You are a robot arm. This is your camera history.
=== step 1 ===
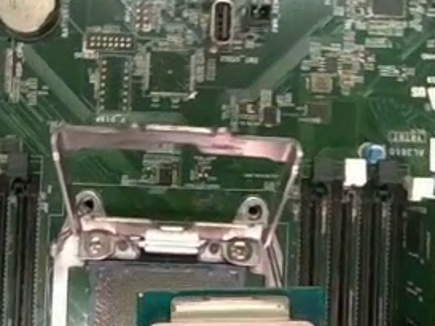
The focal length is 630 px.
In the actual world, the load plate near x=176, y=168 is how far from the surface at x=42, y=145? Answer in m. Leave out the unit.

0.046

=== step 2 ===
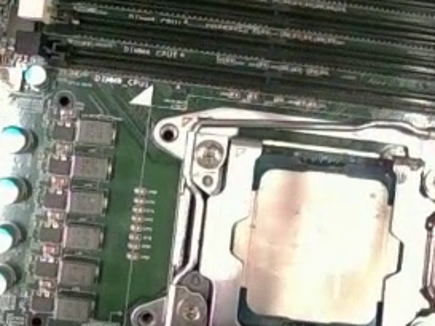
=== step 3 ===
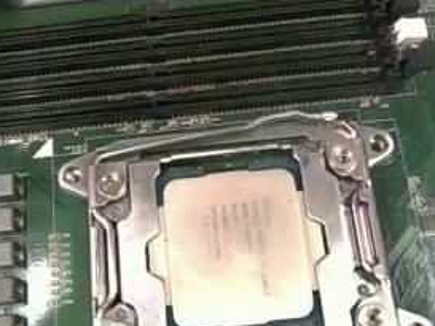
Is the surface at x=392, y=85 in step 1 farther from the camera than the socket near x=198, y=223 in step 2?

yes

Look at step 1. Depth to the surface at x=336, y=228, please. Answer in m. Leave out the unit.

0.214

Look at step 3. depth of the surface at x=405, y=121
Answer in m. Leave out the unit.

0.200

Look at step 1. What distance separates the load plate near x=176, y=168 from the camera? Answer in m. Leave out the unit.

0.214

